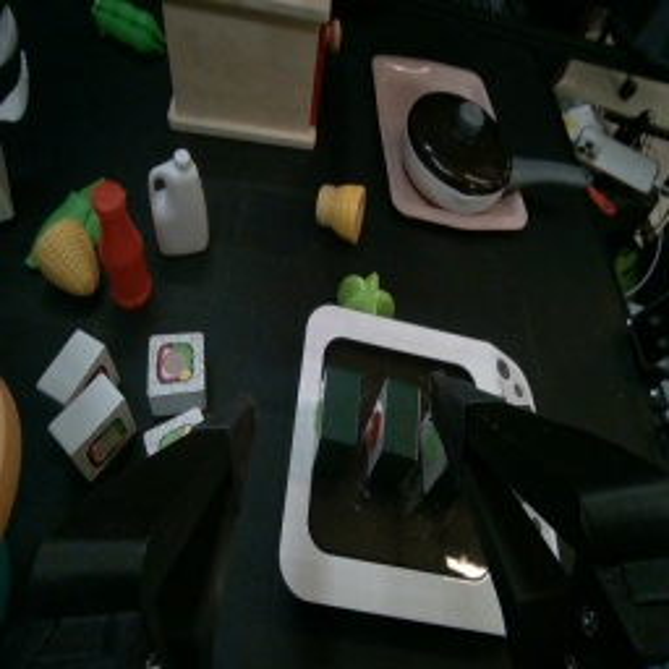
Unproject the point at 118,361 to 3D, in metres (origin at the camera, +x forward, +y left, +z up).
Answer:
(0.285, 0.152, -0.012)

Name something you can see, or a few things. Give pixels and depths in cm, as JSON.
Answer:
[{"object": "white bottle", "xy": [179, 199], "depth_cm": 30.0}, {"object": "pink board", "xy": [395, 87], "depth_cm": 49.6}, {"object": "red bottle", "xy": [111, 236], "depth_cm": 26.3}]

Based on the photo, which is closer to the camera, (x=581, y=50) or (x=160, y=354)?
(x=160, y=354)

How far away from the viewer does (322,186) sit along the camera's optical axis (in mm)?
360

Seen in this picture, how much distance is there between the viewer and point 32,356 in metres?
0.277

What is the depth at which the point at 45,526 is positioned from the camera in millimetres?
235

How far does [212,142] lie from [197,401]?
22.1 centimetres

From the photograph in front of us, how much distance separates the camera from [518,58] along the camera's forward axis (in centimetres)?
59.0

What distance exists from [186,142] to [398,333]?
254mm

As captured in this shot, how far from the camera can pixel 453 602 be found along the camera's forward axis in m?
0.224

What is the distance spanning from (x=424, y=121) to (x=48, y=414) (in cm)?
36.7

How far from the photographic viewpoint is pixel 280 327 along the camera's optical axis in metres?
0.321

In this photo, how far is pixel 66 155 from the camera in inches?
14.17

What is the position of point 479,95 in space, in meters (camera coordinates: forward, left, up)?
(0.518, -0.184, 0.234)

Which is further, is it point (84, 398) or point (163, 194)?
point (163, 194)

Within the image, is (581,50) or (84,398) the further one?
(581,50)

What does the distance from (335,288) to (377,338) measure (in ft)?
0.232

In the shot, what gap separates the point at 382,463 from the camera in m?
0.227
